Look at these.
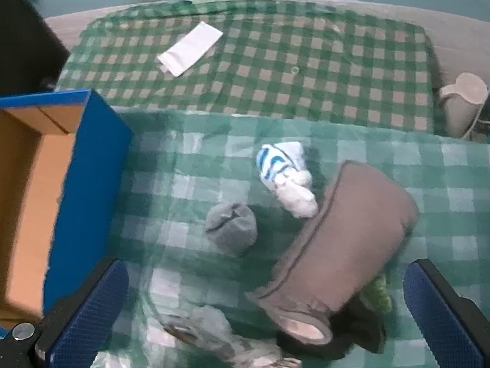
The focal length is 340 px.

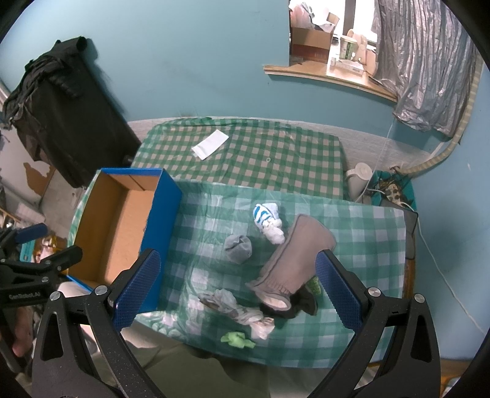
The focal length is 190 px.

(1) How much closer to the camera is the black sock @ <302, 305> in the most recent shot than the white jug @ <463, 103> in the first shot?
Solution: 62.4 centimetres.
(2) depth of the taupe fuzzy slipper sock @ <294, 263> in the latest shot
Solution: 30.8 centimetres.
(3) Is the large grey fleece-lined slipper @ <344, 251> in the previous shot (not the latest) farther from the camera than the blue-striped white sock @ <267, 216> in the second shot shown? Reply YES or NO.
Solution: NO.
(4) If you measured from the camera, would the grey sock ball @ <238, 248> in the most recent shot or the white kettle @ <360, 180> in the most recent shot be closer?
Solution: The grey sock ball.
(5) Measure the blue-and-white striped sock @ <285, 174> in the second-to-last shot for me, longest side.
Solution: 8.5 centimetres.
